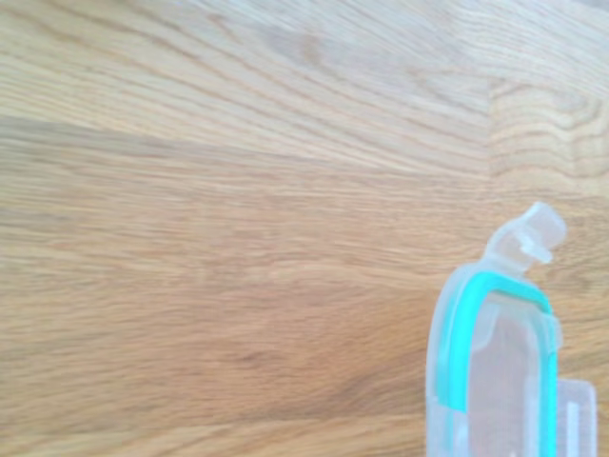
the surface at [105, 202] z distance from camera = 19.4 centimetres.
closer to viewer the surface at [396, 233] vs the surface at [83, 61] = The surface at [83, 61].
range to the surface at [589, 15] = 30.1 centimetres.
